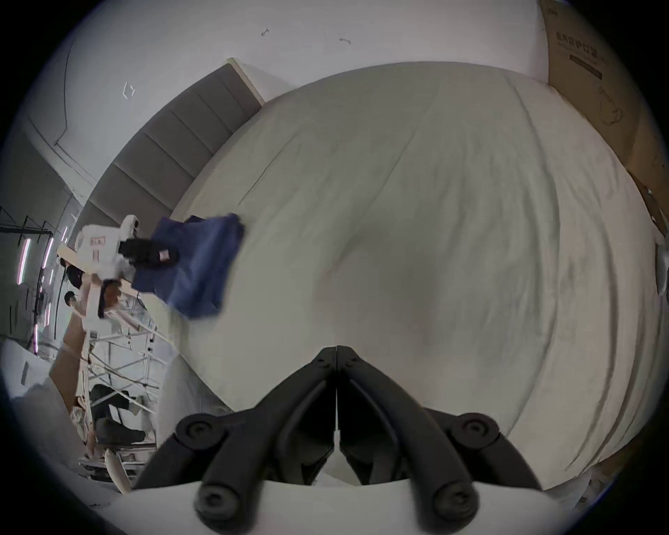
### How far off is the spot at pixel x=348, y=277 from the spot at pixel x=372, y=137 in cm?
24.3 cm

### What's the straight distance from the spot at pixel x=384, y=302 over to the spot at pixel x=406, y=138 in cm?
25.0 cm

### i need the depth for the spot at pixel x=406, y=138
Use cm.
24.9 cm

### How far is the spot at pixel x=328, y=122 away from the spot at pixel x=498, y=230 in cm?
39.4 cm

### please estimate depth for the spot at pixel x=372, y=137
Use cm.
27.7 cm

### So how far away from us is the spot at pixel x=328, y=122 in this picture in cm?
36.1 cm

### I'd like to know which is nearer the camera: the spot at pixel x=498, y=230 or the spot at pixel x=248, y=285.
the spot at pixel x=498, y=230

